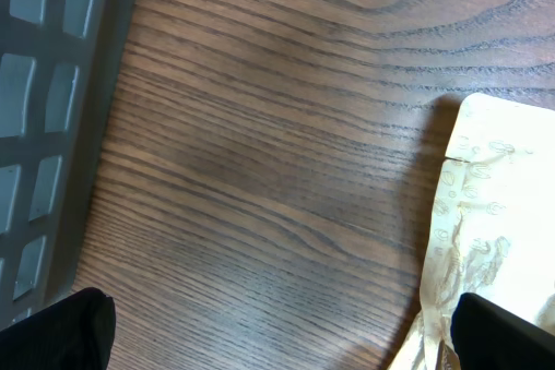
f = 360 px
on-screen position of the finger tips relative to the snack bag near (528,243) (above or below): below
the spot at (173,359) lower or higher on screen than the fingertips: lower
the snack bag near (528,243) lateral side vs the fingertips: right
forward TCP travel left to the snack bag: 3.0cm
